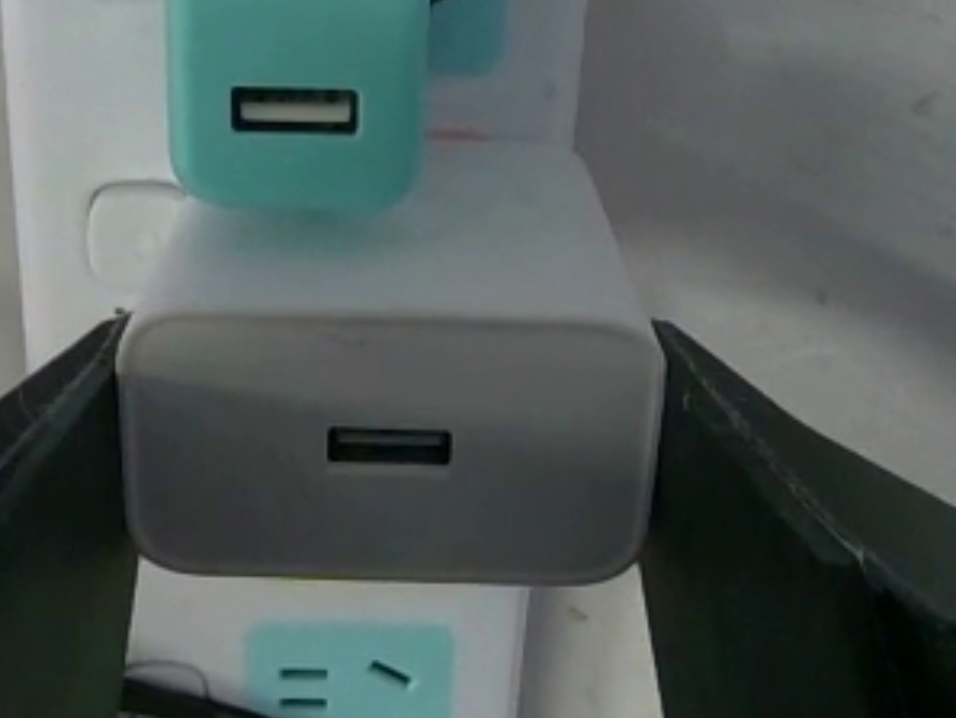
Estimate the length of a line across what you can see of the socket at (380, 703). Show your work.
Actual span: about 3.2 cm
Edge pixels: (251, 703), (450, 703)
Span in pixels = 450 - 251 = 199 px
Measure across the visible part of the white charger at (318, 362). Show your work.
Actual span: about 5.0 cm
Edge pixels: (120, 362), (662, 362)
Span in pixels = 662 - 120 = 542 px
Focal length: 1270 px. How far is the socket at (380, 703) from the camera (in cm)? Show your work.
Distance = focal length * actual span / span in pixels = 1270 * 3.2 / 199 = 20.4 cm
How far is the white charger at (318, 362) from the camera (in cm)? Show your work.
Distance = focal length * actual span / span in pixels = 1270 * 5.0 / 542 = 11.7 cm
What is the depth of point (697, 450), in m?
0.110
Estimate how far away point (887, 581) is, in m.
0.072
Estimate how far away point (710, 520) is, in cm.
10.6
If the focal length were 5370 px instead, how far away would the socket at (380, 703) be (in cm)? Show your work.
Distance = focal length * actual span / span in pixels = 5370 * 3.2 / 199 = 86.4 cm
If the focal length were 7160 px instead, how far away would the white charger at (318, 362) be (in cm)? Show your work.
Distance = focal length * actual span / span in pixels = 7160 * 5.0 / 542 = 66.1 cm
